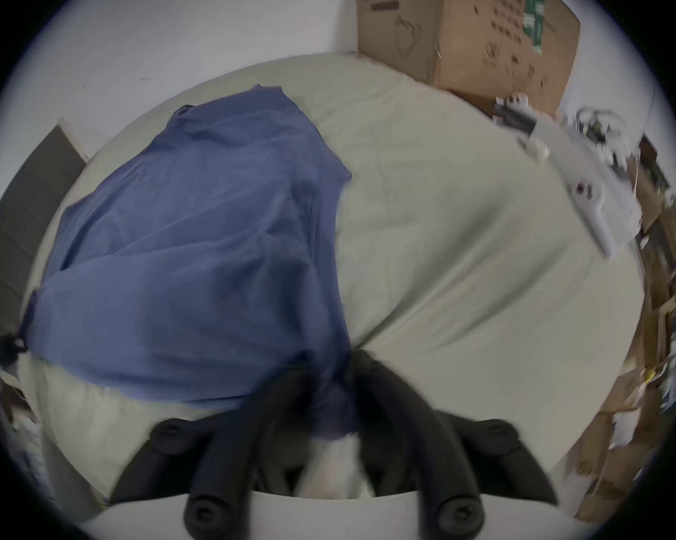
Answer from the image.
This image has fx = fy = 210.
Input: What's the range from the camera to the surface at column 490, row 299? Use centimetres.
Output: Approximately 11.6 cm.
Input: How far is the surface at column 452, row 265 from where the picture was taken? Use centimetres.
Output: Approximately 12.7 cm.
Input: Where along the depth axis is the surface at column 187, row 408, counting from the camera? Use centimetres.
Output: Approximately 9.0 cm.
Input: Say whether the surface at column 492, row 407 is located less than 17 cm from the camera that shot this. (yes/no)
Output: Yes.
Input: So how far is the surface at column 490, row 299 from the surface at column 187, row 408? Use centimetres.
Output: Approximately 20.8 cm.
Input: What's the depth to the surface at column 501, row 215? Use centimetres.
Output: Approximately 14.7 cm.
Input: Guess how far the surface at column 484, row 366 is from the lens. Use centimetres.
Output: Approximately 9.9 cm.
